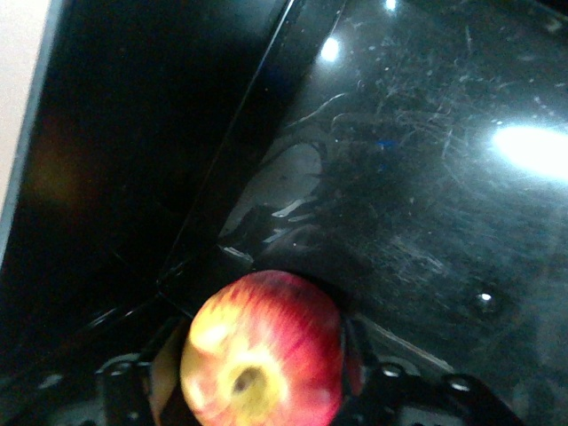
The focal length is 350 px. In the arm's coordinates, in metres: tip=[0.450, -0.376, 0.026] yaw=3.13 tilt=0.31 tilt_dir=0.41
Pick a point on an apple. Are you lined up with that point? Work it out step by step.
Apple: at (263, 354)
Spot straight below the gripper: (265, 346)
Offset right in the picture ≈ 0.010 m
Offset up in the picture ≈ 0.016 m (measured in the arm's xy plane; from this camera angle, the point appears below the landing spot)
Picture right, in the arm's axes = (cos(yaw), sin(yaw)) = (cos(3.13), sin(3.13)) = (-1.000, 0.012)
Picture up, in the arm's axes = (-sin(yaw), cos(yaw)) = (-0.012, -1.000)
Move = offset right · picture right + offset up · picture up = 0.010 · (-1.000, 0.012) + 0.016 · (-0.012, -1.000) = (-0.010, -0.016) m
Goal = tip + move = (0.450, -0.376) + (-0.010, -0.016) = (0.440, -0.392) m
Length of the move = √((-0.010)² + (-0.016)²) = 0.019 m
Lined up (within 0.02 m)? 0.019 < 0.02, so yes
